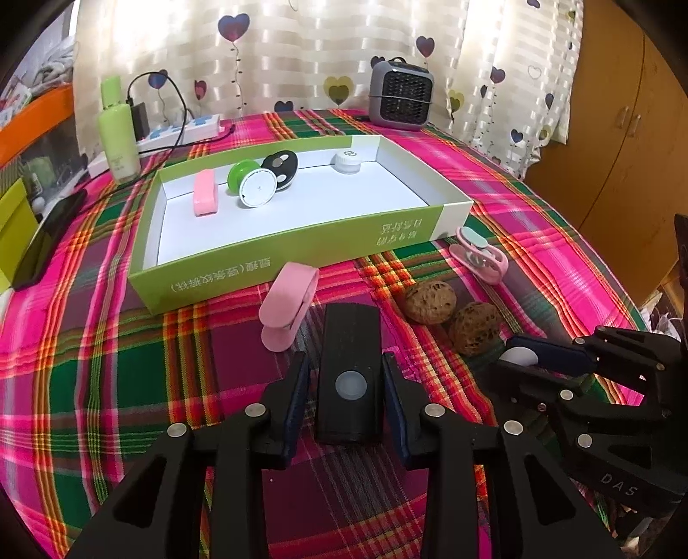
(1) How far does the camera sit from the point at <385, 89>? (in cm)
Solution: 35 cm.
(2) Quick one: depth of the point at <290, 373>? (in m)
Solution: That's 0.10 m.
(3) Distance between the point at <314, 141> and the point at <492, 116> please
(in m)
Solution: 0.82 m
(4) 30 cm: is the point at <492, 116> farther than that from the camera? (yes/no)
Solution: yes
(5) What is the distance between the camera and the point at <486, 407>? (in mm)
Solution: That's 118 mm.
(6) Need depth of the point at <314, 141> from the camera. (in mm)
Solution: It's about 234 mm away.
